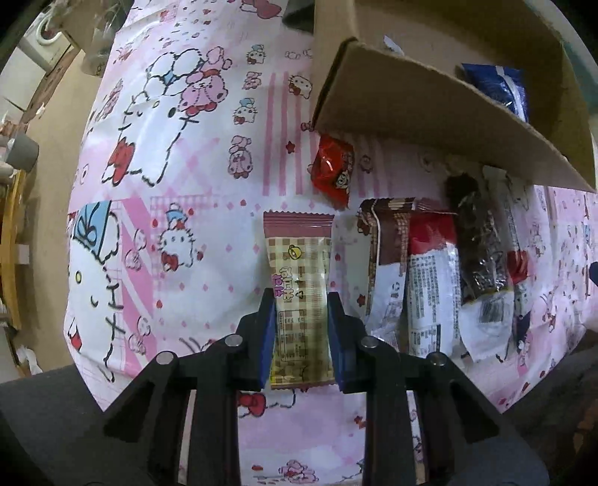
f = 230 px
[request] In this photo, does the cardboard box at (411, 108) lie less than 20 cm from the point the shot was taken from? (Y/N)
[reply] Y
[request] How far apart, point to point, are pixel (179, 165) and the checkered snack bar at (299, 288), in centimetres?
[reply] 10.1 cm
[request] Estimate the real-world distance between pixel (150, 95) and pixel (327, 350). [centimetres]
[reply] 22.1 cm
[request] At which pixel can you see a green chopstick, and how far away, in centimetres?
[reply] This photo doesn't show any green chopstick.
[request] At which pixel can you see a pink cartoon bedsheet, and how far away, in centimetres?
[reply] (194, 180), 12.2 cm
